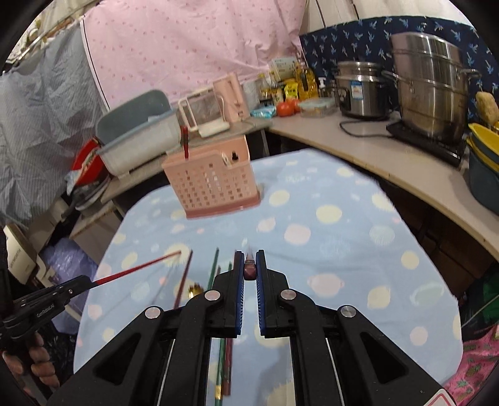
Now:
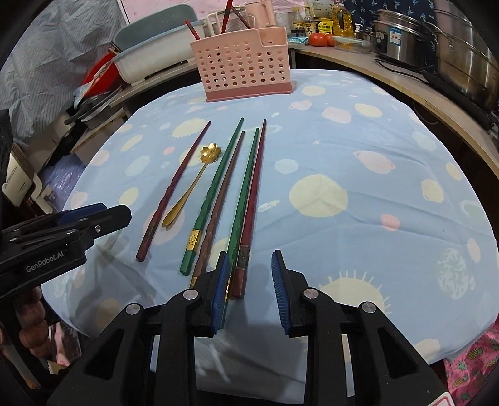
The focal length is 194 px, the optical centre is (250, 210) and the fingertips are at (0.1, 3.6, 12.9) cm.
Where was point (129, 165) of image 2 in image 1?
[133, 292]
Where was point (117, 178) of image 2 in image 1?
[124, 299]
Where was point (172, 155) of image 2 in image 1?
[167, 287]
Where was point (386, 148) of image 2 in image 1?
[339, 264]
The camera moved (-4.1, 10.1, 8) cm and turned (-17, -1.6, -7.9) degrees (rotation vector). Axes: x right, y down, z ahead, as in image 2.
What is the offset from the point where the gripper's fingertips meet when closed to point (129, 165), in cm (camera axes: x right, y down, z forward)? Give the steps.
Match in image 1: (133, 292)
Lens distortion: too large to triangulate
Depth ≈ 26.8 cm
Right of the camera ≈ -19.9 cm
Down from the camera ≈ -7.3 cm
Offset = (right, down, depth) - fingertips = (-19.9, -7.3, 26.8) - (0.1, 3.6, 12.9) = (-20.0, -10.9, 13.9) cm
If I closed now, would that point be between the fingertips? no
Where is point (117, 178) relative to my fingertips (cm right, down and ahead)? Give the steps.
Match in image 1: (124, 299)
Lens distortion: too large to triangulate
Depth ≈ 25.6 cm
Right of the camera ≈ -21.7 cm
Down from the camera ≈ -5.2 cm
Offset = (right, down, depth) - fingertips = (-21.7, -5.2, 25.6) - (0.1, 3.6, 12.9) = (-21.8, -8.8, 12.7) cm
If I closed now, would that point be between the fingertips? no
